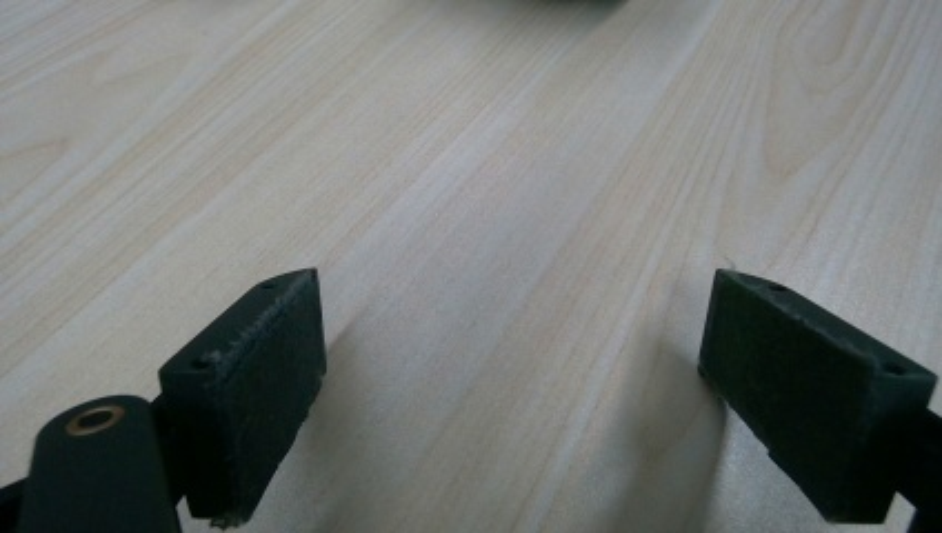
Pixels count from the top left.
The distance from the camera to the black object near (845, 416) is 6.5cm.
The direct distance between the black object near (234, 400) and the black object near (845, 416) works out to 8.4cm.
